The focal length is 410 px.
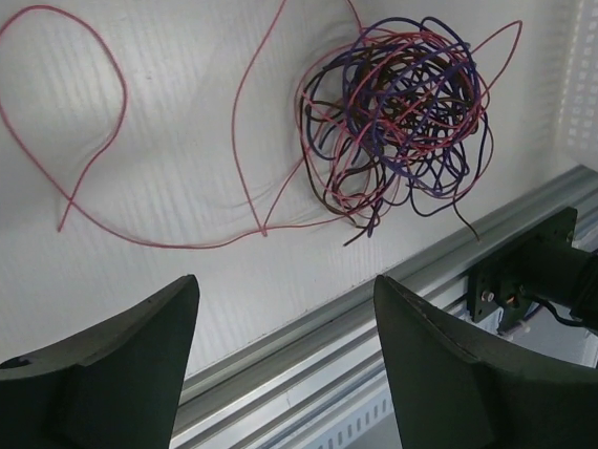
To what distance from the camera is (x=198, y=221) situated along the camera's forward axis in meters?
0.231

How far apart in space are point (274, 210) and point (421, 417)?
17.8 centimetres

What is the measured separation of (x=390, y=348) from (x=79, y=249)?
0.518 feet

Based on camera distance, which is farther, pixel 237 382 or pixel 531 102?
pixel 531 102

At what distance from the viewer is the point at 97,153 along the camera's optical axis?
0.627 feet

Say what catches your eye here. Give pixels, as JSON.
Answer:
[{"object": "loose pink wire", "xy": [77, 157]}]

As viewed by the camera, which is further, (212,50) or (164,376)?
(212,50)

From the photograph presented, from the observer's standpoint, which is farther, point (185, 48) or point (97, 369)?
point (185, 48)

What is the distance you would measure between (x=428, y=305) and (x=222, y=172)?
6.02 inches

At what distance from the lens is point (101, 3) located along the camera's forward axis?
0.176m

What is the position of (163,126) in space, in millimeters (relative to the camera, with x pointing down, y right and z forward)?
(-49, -69, 205)

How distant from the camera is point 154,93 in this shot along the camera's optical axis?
19.9 centimetres

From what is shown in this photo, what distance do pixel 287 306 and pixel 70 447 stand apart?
23.2cm

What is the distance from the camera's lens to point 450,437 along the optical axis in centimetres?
7.9

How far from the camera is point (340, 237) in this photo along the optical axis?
0.983 feet

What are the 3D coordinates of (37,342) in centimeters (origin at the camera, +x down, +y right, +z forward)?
(6.0, -13.3, 20.0)

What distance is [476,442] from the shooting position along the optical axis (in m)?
0.068

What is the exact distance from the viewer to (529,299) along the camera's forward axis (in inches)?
18.54
